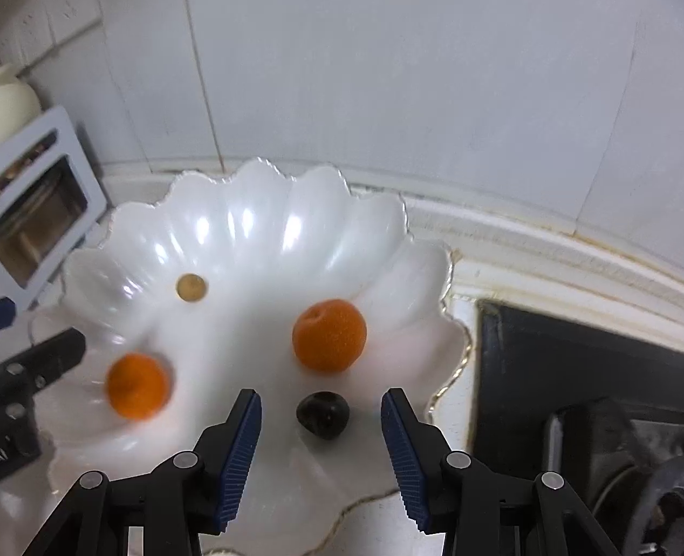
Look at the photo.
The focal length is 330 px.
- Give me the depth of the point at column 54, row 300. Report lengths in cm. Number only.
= 26.1
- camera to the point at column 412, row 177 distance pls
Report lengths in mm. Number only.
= 269
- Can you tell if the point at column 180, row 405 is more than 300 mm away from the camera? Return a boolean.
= false
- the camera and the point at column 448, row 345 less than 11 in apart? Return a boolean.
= true
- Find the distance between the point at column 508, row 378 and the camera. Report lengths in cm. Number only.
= 20.9
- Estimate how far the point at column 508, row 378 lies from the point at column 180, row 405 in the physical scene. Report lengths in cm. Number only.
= 22.8
